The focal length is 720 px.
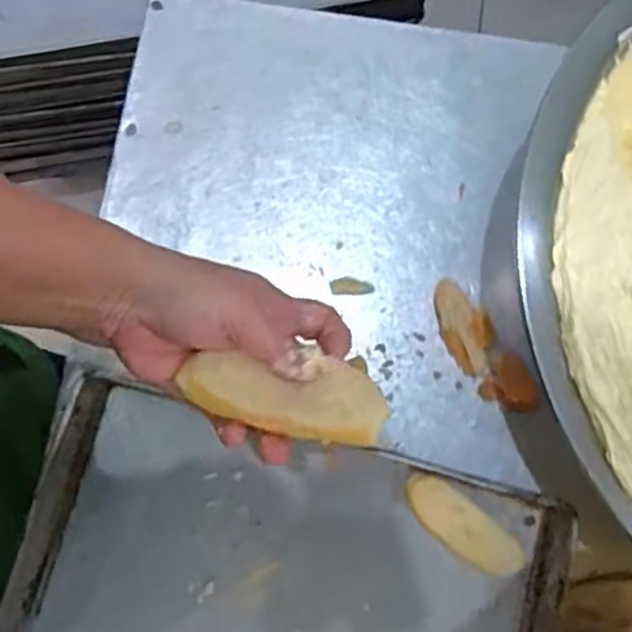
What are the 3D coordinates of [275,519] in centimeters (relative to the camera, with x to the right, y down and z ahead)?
(-3.0, 15.2, 57.7)

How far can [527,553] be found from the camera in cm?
56.4

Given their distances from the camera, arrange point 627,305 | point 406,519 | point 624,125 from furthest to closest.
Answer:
point 406,519
point 624,125
point 627,305

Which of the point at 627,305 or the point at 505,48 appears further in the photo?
the point at 505,48

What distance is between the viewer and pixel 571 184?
0.44m

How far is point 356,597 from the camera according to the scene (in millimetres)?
574

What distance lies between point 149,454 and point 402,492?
0.646ft

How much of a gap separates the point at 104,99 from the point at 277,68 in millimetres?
376

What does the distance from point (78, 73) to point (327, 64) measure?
355 mm

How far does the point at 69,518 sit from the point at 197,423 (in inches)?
4.74

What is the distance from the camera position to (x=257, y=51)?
61.1 centimetres

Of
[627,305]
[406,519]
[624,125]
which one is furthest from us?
[406,519]

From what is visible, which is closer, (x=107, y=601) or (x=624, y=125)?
(x=624, y=125)

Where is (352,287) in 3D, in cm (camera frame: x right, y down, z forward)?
(3.0, -2.5, 59.4)

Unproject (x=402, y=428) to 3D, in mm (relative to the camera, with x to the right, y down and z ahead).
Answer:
(70, 87, 591)

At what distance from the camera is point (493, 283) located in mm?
589

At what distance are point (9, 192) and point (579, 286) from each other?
32.0 centimetres

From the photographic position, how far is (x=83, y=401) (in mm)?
542

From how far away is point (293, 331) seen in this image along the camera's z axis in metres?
0.40

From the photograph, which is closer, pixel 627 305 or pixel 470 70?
pixel 627 305

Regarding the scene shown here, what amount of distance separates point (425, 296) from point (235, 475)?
0.674ft

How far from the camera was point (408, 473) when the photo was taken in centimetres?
56.6

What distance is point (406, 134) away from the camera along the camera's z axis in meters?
0.61
